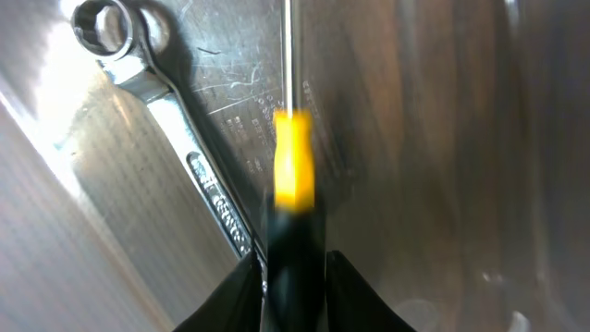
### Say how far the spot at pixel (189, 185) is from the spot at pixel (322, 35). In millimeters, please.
72

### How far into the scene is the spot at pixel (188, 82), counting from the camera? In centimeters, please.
10.0

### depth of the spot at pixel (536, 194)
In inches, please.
4.5

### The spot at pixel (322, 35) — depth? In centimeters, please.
9.5

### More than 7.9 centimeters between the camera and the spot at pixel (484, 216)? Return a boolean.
true

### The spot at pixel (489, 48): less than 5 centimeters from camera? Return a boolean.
false

